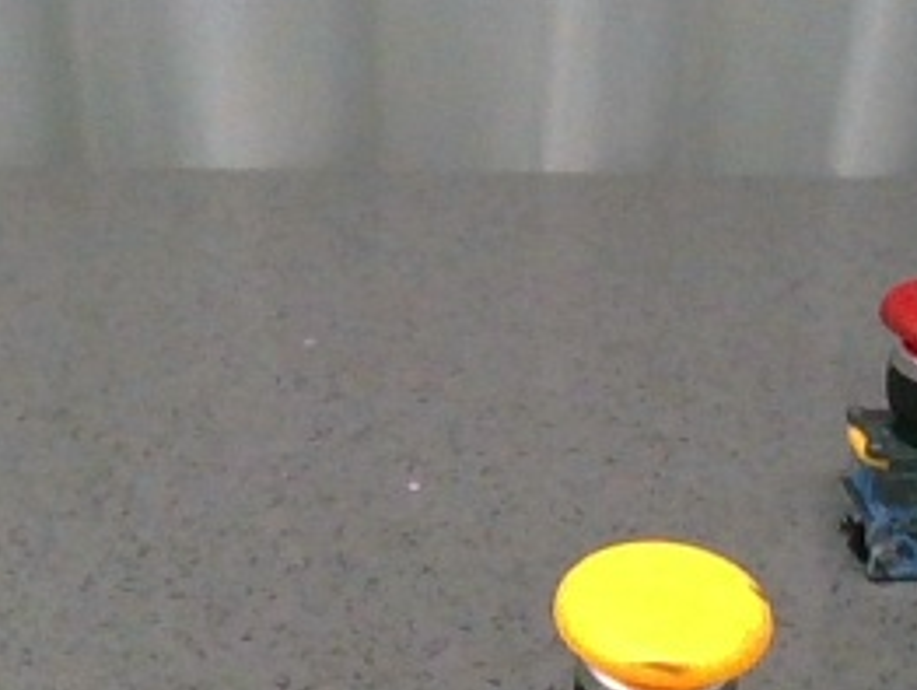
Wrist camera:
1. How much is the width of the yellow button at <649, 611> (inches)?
~1.4 in.
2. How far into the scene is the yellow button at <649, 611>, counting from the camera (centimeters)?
~24.9 cm.
